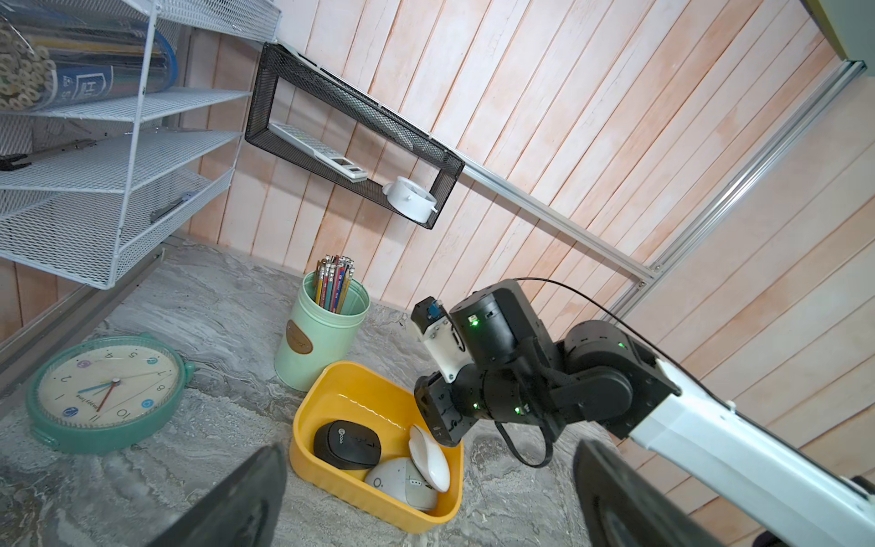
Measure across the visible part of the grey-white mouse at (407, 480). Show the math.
Real size ≈ 9.1 cm
Edges: (377, 465), (437, 496)
Size in the image = √((437 − 377)² + (496 − 465)²) = 68 px
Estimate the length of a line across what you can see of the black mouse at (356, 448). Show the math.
Real size ≈ 9.4 cm
Edges: (315, 437), (380, 455)
Size in the image = √((380 − 315)² + (455 − 437)²) = 67 px
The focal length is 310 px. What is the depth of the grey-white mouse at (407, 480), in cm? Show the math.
Depth = focal length × real size ÷ size in the image = 310 × 9.1 ÷ 68 = 41.5 cm
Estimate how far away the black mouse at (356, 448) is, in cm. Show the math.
Depth = focal length × real size ÷ size in the image = 310 × 9.4 ÷ 67 = 43.5 cm
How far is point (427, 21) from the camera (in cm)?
52.3
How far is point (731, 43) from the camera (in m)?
0.61
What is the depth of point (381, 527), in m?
0.39
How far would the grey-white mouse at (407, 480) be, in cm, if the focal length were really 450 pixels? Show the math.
Depth = focal length × real size ÷ size in the image = 450 × 9.1 ÷ 68 = 60.2 cm
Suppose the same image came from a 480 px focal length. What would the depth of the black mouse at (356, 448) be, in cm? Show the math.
Depth = focal length × real size ÷ size in the image = 480 × 9.4 ÷ 67 = 67.3 cm
